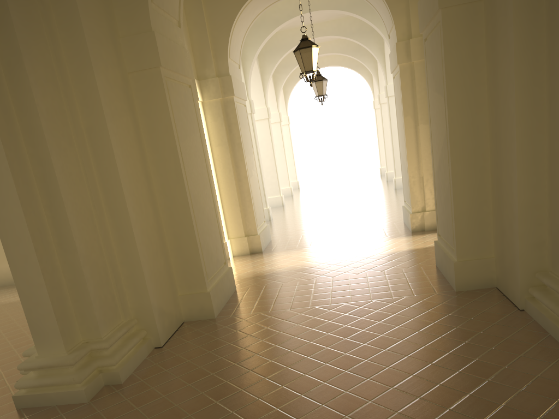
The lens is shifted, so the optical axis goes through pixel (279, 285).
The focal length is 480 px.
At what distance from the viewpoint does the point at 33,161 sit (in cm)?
510

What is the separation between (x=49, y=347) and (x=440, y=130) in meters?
5.72

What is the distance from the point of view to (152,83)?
6.41 meters

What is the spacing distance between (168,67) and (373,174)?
23.1 metres

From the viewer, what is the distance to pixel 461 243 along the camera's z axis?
6.51 meters

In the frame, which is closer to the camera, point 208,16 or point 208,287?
point 208,287

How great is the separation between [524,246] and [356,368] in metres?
2.44

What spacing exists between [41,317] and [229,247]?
632 centimetres

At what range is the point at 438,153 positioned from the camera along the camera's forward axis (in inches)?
275

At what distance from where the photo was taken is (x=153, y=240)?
6568 mm

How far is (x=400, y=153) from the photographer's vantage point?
11.6 metres

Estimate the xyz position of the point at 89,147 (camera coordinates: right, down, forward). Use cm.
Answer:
(-228, -167, 576)

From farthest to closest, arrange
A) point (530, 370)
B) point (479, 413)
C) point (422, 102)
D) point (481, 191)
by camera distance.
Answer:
point (422, 102), point (481, 191), point (530, 370), point (479, 413)

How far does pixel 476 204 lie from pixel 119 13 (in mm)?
5296

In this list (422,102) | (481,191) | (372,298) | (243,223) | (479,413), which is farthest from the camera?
(243,223)

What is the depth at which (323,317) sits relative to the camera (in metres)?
6.54

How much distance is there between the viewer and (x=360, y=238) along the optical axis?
1118cm

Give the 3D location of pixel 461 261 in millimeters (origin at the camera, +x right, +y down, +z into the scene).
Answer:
(2496, -339, 6573)

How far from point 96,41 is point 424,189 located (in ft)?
24.1

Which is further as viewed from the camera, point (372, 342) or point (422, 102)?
point (422, 102)

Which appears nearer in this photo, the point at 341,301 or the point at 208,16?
the point at 341,301

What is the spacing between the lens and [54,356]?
210 inches

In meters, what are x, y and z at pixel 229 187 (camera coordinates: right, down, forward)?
(-1.17, -2.29, 11.10)
